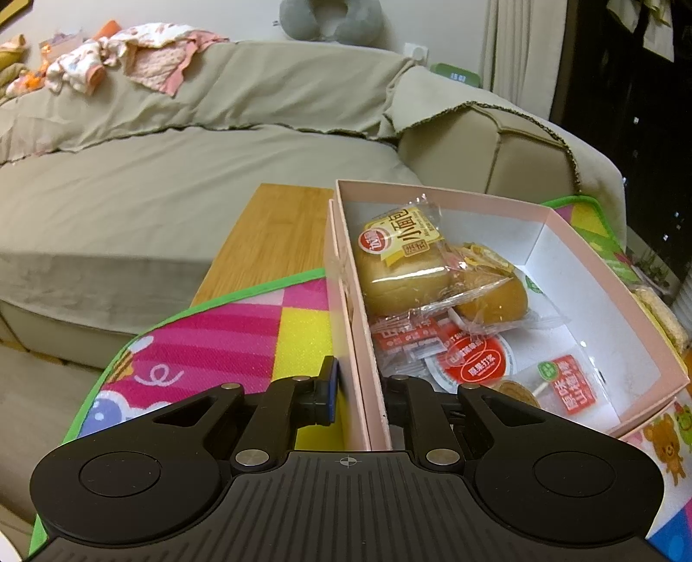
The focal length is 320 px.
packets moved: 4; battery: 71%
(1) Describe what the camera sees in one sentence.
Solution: A black gripper is at the edge of an open pink and white box holding wrapped snacks, with a colourful mat under it and a covered sofa behind.
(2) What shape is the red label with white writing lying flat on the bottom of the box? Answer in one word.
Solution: Round
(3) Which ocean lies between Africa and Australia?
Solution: The Indian Ocean
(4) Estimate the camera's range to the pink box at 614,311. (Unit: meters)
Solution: About 0.165 m
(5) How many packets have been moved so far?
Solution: 4 packets have been moved so far.
